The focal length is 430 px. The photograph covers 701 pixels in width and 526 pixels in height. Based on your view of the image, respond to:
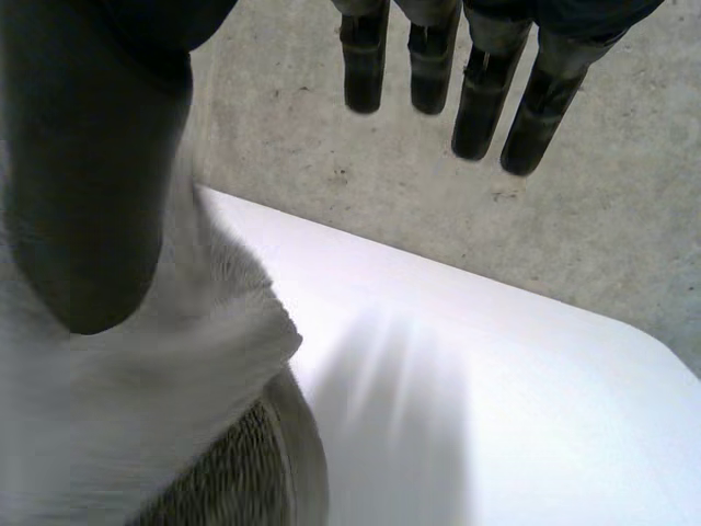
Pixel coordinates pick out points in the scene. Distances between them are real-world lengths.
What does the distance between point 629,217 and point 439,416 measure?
40.6 centimetres

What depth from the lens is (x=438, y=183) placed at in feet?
1.82

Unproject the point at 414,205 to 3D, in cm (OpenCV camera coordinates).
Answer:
(8.9, -7.1, 56.9)

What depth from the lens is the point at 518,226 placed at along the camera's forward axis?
0.55m

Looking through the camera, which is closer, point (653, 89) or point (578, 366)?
point (578, 366)

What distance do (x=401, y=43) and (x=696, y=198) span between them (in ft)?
1.27

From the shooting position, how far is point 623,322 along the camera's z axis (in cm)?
54.8

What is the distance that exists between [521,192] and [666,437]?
0.31 meters

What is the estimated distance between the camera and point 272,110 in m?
0.58

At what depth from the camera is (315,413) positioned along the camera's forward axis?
23.8 cm

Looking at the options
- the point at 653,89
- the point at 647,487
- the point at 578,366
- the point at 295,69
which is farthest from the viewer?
the point at 295,69

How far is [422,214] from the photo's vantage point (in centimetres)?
57.0

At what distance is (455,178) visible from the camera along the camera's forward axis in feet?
1.80

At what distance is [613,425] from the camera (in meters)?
0.30

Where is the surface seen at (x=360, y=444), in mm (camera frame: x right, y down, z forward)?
(7, 96, 223)

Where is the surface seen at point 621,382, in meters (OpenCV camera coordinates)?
(0.240, 0.108, 0.373)

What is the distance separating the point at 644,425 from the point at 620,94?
0.36 m

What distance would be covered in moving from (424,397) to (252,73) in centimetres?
47.9

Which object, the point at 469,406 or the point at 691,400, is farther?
the point at 691,400

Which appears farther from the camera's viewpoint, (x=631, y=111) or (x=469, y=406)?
(x=631, y=111)

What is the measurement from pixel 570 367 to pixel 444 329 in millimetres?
113

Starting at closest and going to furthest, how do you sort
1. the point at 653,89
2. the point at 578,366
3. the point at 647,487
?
the point at 647,487 → the point at 578,366 → the point at 653,89

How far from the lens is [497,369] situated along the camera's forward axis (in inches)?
13.11
